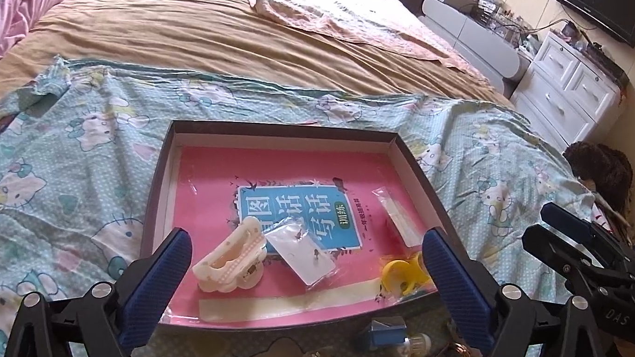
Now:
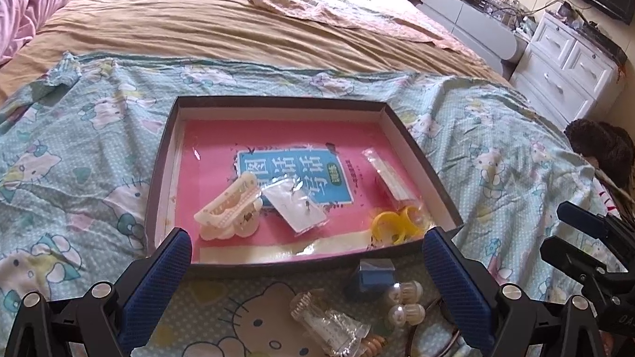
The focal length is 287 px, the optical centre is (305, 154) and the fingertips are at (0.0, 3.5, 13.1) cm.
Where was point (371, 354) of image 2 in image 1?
out of view
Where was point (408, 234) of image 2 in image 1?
[418, 283]
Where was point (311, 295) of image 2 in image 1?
[319, 355]
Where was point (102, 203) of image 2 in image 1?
[90, 242]
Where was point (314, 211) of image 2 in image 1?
[323, 260]
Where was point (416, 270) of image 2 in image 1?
[424, 320]
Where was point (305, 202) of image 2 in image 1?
[314, 251]
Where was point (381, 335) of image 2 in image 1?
out of view
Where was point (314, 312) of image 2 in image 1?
out of view
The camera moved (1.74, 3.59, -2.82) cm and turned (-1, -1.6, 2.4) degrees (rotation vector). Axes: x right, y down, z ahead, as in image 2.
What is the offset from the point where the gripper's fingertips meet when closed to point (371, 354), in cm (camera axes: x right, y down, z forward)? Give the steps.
In image 1: out of view, so can't triangulate
Depth: about 18.2 cm
Right of the camera: about 5.3 cm
Down from the camera: about 16.0 cm
Offset = (right, down, depth) - fingertips = (5.3, 16.0, 18.2) - (0.0, 3.5, 13.1) = (5.3, 12.5, 5.1) cm
Would the fingertips close on that exact spot? no
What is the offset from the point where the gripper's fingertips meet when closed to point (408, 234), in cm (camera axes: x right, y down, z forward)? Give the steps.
In image 1: (418, 283)
Lens distortion: too large to triangulate
Depth: about 27.6 cm
Right of the camera: about 10.7 cm
Down from the camera: about 8.4 cm
Offset = (right, down, depth) - fingertips = (10.7, 8.4, 27.6) - (0.0, 3.5, 13.1) = (10.7, 4.9, 14.5) cm
Would the fingertips close on that exact spot? no
